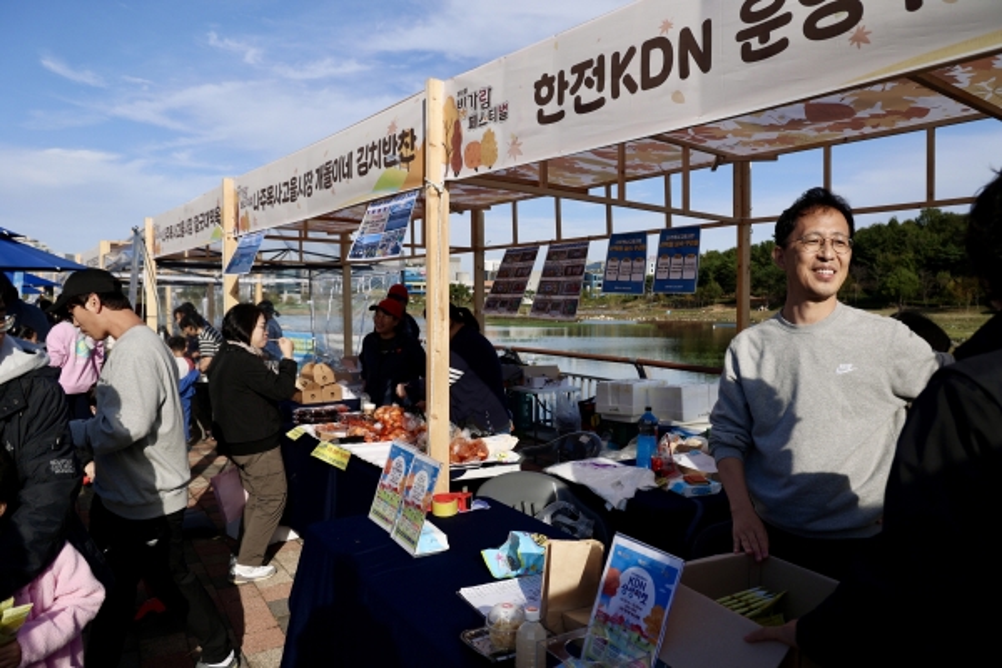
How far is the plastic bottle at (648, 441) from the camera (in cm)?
387.2
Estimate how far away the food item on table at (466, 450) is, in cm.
395.3
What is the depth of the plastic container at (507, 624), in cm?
162.9
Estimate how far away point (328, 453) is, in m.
4.102
